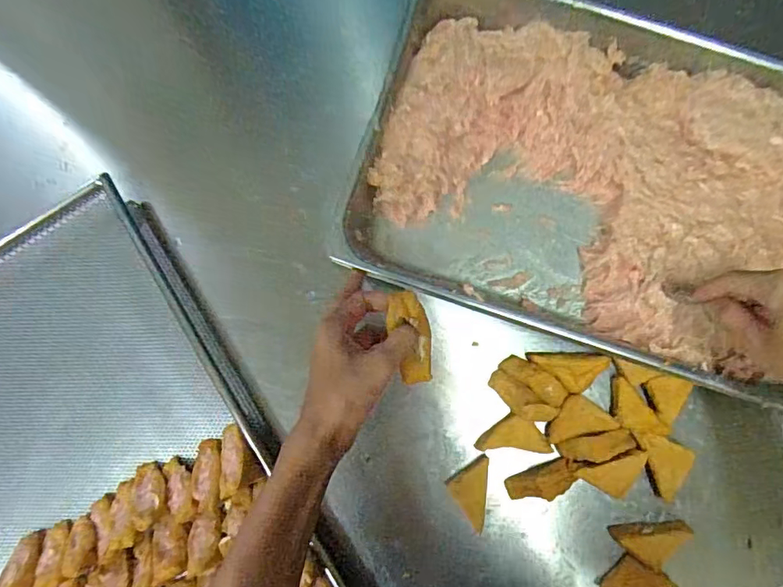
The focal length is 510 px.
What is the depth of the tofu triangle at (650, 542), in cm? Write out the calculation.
Edges: (611, 536), (692, 532)
Actual size: about 8.8 cm
Apparent size = sqrt((692 - 611)^2 + (536 - 532)^2) = 81 px
Depth = focal length * actual size / apparent size = 510 * 8.8 / 81 = 55.4 cm
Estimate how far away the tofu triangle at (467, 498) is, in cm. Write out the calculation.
Edges: (482, 453), (477, 533)
Actual size: about 8.8 cm
Apparent size = sqrt((482 - 477)^2 + (533 - 453)^2) = 80 px
Depth = focal length * actual size / apparent size = 510 * 8.8 / 80 = 56.1 cm
